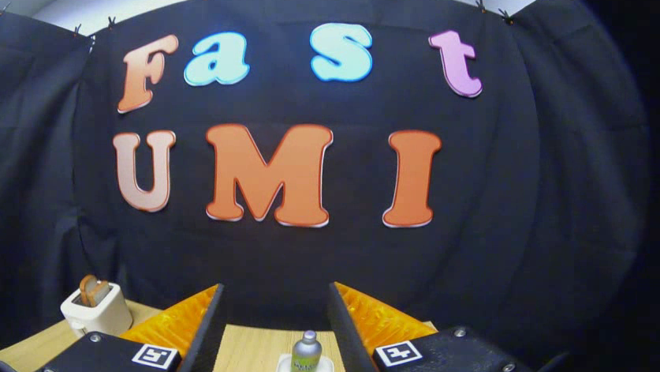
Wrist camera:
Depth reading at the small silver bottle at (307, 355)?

About 40.4 cm from the camera.

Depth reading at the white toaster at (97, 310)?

About 34.4 cm from the camera.

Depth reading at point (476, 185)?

About 66.7 cm from the camera.

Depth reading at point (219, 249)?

About 71.0 cm from the camera.

